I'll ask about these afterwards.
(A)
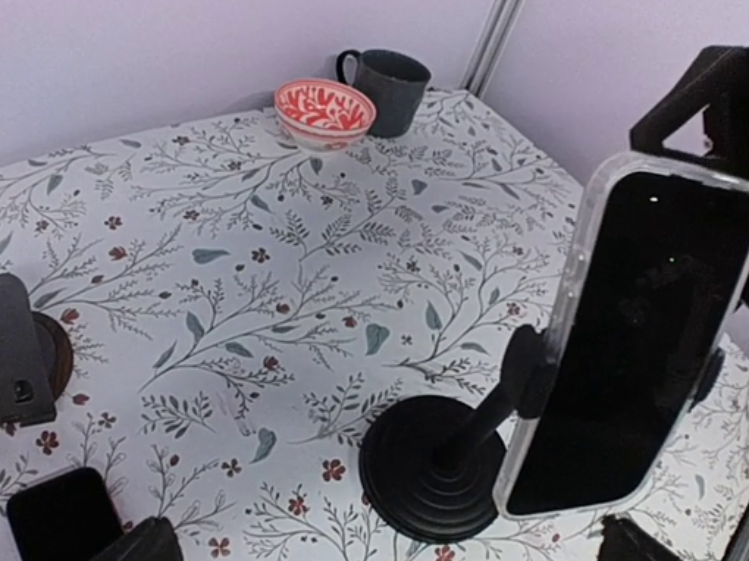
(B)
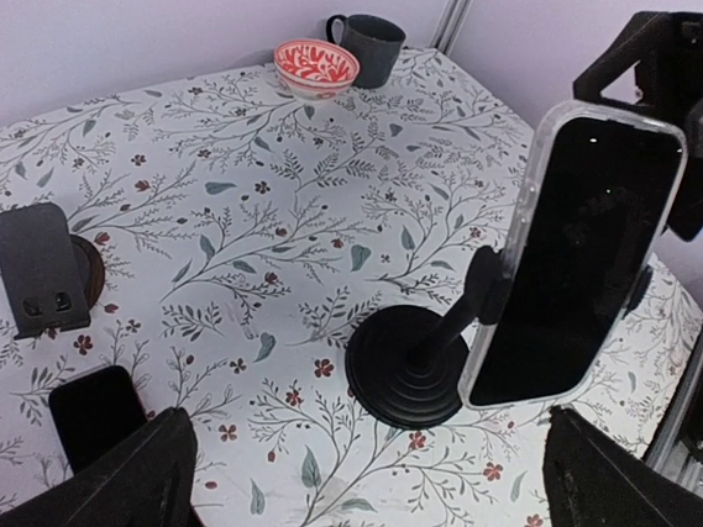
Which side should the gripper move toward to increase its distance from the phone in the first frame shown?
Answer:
Left
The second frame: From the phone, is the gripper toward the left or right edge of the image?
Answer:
Left
